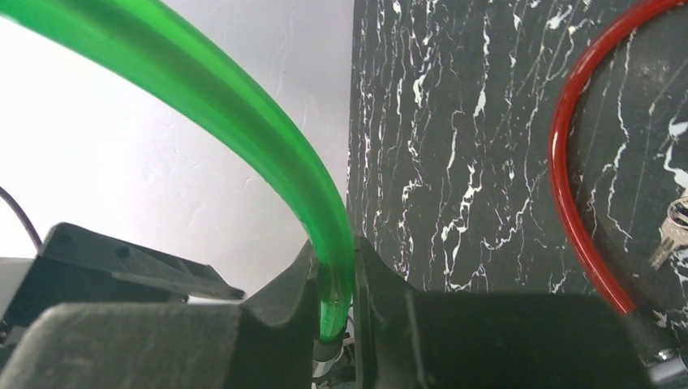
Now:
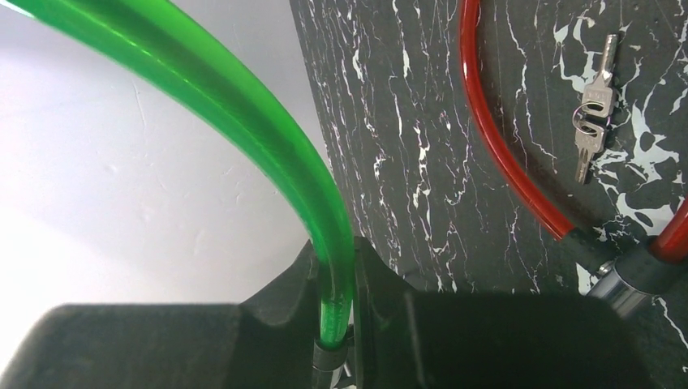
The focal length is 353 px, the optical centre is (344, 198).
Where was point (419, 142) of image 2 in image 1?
[469, 180]
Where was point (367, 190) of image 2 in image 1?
[386, 208]
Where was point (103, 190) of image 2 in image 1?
[115, 139]
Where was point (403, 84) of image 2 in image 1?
[470, 122]
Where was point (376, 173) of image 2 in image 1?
[405, 195]
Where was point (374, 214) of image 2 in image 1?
[387, 233]
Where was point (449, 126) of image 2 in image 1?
[512, 175]
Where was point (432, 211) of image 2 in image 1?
[462, 248]
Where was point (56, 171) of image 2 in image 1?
[72, 107]
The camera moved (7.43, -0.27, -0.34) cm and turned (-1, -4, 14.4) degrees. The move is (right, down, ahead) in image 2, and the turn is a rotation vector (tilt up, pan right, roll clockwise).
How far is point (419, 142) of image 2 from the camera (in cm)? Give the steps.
In image 1: (469, 180)
Lens distortion: small
Corrected for the turn = (469, 180) rotated by (1, 4, -14.4) degrees = (488, 139)
Disparity in x = 488 - 419 = 69 px
Pixels from centre = 488 - 344 = 144 px
Depth = (focal length × move right - pixels from centre × move ahead) / disparity = (353 × 7.43 - 144 × (-0.34)) / 69 = (2622.79 - (-48.96)) / 69 = 2671.75 / 69 = 38.7 cm
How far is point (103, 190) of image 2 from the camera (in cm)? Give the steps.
In image 1: (115, 139)
Lens distortion: small
Corrected for the turn = (115, 139) rotated by (1, 4, -14.4) degrees = (140, 189)
Disparity in x = 140 - 103 = 37 px
Pixels from centre = 140 - 344 = -204 px
Depth = (focal length × move right - pixels from centre × move ahead) / disparity = (353 × 7.43 - (-204) × (-0.34)) / 37 = (2622.79 - 69.36) / 37 = 2553.43 / 37 = 69.0 cm
